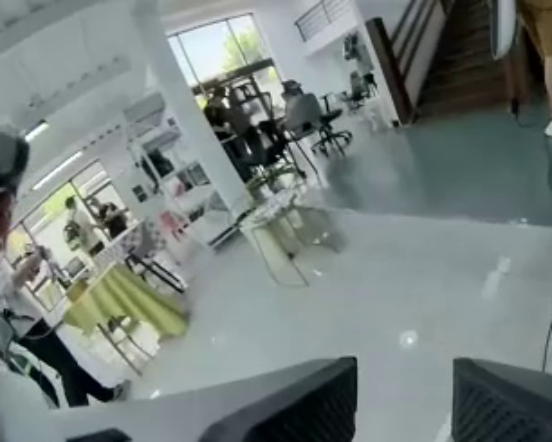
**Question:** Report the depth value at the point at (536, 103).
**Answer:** about 1.52 meters

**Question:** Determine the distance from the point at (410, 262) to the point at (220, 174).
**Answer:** about 2.39 meters

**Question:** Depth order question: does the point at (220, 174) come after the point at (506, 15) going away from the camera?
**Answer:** yep

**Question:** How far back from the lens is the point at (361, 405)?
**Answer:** about 0.88 meters

